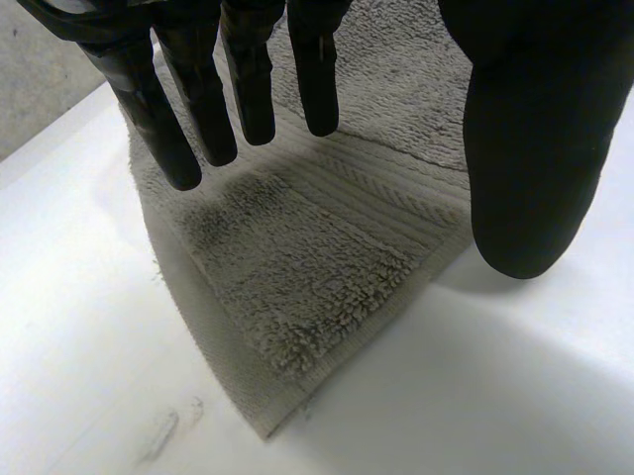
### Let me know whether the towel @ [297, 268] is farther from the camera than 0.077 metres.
Yes.

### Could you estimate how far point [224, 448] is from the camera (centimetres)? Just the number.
10.9

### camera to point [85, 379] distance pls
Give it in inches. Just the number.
6.0

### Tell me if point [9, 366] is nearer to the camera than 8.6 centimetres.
No.

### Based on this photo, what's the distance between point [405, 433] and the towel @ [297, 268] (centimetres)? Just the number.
6.5

